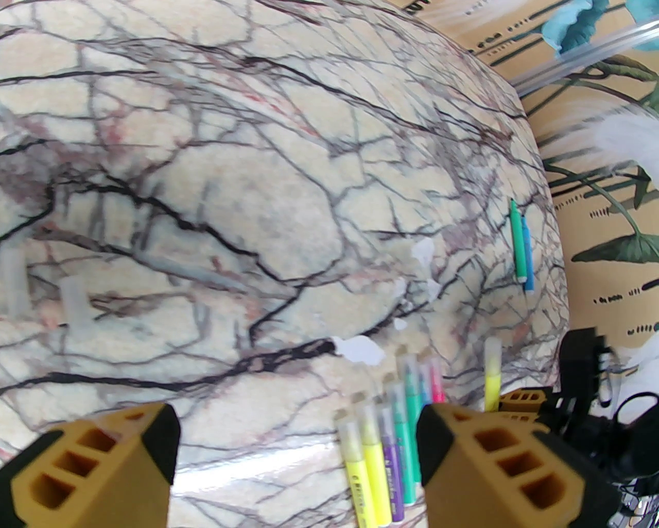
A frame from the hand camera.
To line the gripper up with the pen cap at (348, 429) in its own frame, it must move 13.0 cm down.
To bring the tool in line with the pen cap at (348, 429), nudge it right.
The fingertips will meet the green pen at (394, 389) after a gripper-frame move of 8.5 cm to the right, 12.6 cm down and 10.8 cm forward.
